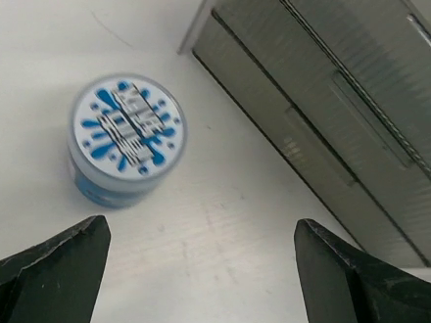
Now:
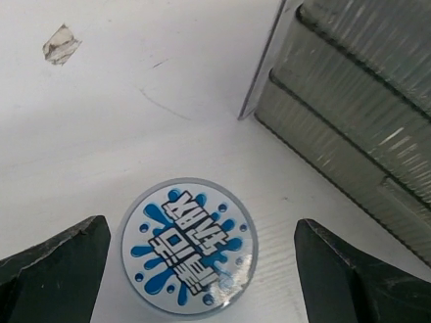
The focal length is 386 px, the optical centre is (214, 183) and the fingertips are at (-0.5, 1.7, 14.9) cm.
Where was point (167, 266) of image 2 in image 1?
[111, 140]
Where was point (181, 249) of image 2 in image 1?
[124, 128]
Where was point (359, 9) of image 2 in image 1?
out of view
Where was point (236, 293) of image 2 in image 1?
[166, 168]
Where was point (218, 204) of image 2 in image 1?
[159, 99]
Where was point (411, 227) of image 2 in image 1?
[302, 153]
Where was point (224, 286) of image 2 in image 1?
[157, 162]
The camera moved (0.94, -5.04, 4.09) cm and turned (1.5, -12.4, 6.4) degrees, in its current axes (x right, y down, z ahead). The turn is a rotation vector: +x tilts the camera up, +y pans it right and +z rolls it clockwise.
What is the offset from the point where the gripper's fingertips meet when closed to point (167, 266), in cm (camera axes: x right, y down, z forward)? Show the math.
Same point in image 1: (111, 140)
Lens distortion: small
Corrected for the turn = (111, 140) rotated by (-1.5, 12.4, -6.4) degrees = (193, 158)
Parallax in y = 158 - 266 = -108 px
Pixels from centre = 158 - 183 = -25 px
Depth = (focal length * move down - pixels from centre * move ahead) / parallax = (386 * (-5.04) - (-25) * 4.09) / (-108) = (-1945.44 - (-102.25)) / (-108) = -1843.19 / (-108) = 17.1 cm
Right of the camera = (x - centre x) * depth / focal length = (167 - 214) * 17.1 / 386 = -2.1 cm
Down from the camera = (y - centre y) * depth / focal length = (266 - 183) * 17.1 / 386 = 3.7 cm
Offset = (right, down, depth) - fingertips = (-2.1, 3.7, 17.1) - (-0.5, 1.7, 14.9) = (-1.6, 2.0, 2.2) cm
Is that point where the fingertips would close? no
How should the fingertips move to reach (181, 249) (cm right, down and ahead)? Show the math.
Same point in image 1: (124, 128)
Lens distortion: small
Corrected for the turn = (124, 128) rotated by (-1.5, 12.4, -6.4) degrees = (204, 145)
Parallax in y = 145 - 249 = -104 px
Pixels from centre = 145 - 183 = -38 px
Depth = (focal length * move down - pixels from centre * move ahead) / parallax = (386 * (-5.04) - (-38) * 4.09) / (-104) = (-1945.44 - (-155.42)) / (-104) = -1790.02 / (-104) = 17.2 cm
Right of the camera = (x - centre x) * depth / focal length = (181 - 214) * 17.2 / 386 = -1.5 cm
Down from the camera = (y - centre y) * depth / focal length = (249 - 183) * 17.2 / 386 = 2.9 cm
Offset = (right, down, depth) - fingertips = (-1.5, 2.9, 17.2) - (-0.5, 1.7, 14.9) = (-1.0, 1.2, 2.3) cm
Is that point where the fingertips would close? no
